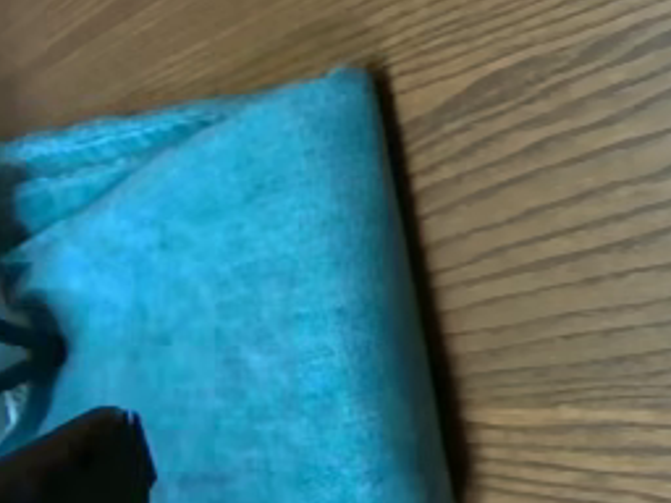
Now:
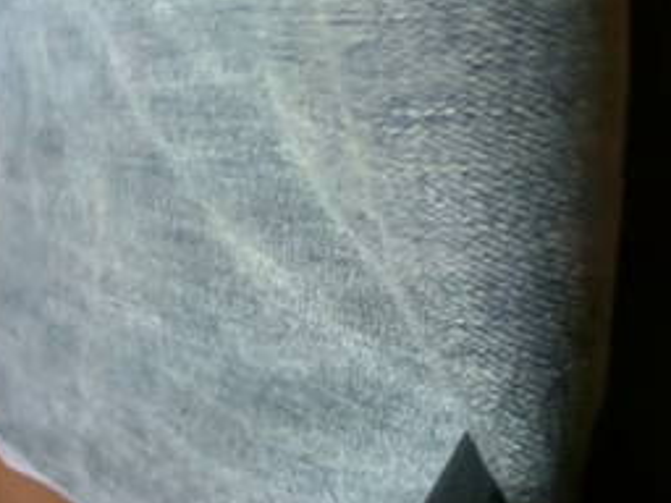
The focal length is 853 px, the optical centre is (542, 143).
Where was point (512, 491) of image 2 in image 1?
on the gripper
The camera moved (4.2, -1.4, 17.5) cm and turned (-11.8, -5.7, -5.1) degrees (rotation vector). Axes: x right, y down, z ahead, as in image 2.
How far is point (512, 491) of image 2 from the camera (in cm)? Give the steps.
In image 1: it moves with the camera, so can't triangulate
Depth by eye ~ 7.6 cm
